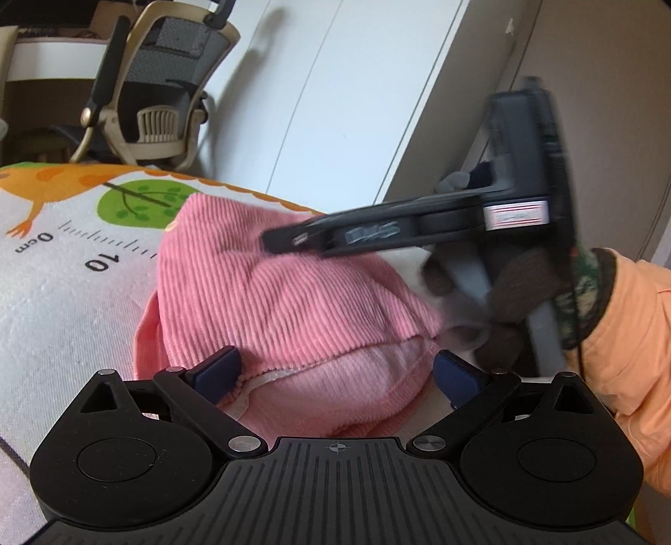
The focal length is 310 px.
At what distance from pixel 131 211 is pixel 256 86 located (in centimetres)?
92.8

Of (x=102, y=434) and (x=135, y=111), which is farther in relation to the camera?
(x=135, y=111)

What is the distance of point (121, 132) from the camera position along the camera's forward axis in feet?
2.26

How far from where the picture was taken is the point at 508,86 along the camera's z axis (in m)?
0.95

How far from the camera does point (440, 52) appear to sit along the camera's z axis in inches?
23.75

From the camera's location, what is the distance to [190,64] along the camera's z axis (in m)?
0.80

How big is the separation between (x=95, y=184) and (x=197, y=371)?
1.177 feet

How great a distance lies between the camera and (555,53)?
77.8 cm

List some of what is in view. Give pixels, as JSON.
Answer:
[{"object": "picture blanket", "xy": [63, 285]}]

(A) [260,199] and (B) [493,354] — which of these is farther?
(A) [260,199]

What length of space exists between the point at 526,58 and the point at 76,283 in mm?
1481

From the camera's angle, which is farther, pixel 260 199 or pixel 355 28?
pixel 355 28

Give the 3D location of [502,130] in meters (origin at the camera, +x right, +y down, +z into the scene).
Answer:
(0.079, -0.069, 0.122)

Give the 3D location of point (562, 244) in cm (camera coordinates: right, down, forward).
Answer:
(11.1, -1.6, 12.4)

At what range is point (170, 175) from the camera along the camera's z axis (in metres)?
0.39

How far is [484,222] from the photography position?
134 mm

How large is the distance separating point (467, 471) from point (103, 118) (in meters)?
0.99

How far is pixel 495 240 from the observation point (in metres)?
0.15
